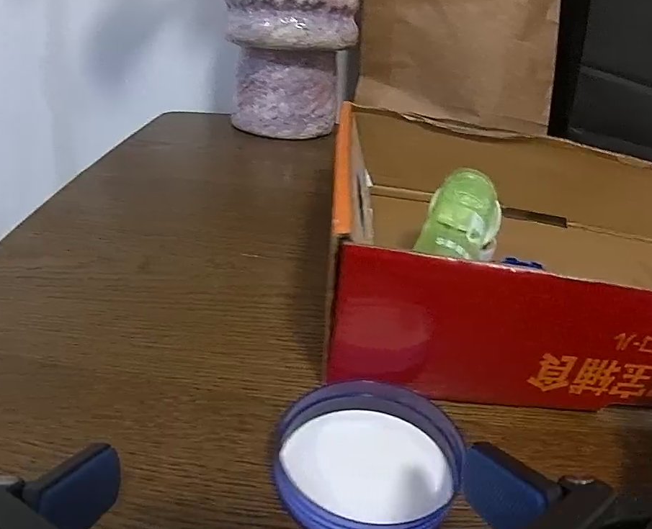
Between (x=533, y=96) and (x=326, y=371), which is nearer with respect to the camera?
(x=326, y=371)

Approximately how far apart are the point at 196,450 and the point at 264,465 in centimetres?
2.6

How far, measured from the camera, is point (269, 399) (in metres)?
0.213

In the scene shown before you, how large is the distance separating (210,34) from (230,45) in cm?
2.8

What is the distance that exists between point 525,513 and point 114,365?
18.3cm

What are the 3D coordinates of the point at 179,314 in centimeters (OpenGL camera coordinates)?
(-7.2, -2.4, -25.8)

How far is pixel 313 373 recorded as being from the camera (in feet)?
0.756

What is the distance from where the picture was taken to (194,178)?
0.414m

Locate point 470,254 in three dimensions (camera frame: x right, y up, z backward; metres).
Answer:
(0.069, 0.006, -0.250)

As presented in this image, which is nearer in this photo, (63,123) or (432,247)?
(432,247)

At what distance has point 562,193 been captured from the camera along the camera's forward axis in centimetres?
40.3

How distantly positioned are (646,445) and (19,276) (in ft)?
1.111

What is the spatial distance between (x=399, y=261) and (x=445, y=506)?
3.32 inches

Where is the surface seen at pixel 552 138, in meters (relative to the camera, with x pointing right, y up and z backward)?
(0.175, 0.100, -0.382)

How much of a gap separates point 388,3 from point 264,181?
0.249 metres

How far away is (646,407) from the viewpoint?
22.5 centimetres

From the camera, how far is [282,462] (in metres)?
0.172

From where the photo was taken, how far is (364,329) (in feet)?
0.662

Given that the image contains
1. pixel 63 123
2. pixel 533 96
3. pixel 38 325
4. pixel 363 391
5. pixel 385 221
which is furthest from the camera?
pixel 63 123

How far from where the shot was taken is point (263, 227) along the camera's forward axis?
349 mm

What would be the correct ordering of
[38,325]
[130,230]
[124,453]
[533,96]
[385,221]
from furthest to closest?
1. [533,96]
2. [385,221]
3. [130,230]
4. [38,325]
5. [124,453]

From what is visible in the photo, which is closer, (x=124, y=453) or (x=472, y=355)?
(x=124, y=453)

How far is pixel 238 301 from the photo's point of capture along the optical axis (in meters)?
0.272
